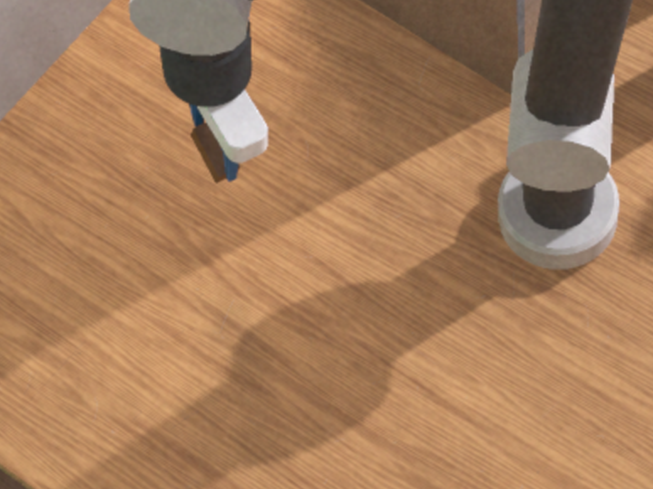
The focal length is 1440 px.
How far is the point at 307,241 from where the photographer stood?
4.093 feet

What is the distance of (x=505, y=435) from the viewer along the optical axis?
1145 millimetres

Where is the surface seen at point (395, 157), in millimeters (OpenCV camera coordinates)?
(61, -77, 1274)

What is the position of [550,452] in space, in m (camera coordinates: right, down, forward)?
(0.178, 0.166, 1.134)

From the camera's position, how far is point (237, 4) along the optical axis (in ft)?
3.001

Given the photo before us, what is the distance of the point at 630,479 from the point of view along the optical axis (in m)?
1.116

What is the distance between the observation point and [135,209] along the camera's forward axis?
1.284 metres

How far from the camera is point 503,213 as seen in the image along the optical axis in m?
1.197

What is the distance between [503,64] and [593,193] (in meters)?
0.159

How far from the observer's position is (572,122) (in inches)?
40.57

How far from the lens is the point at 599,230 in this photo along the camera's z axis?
117.8 centimetres

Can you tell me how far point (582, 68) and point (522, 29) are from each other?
0.771 feet

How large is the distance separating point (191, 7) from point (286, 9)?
0.452 metres
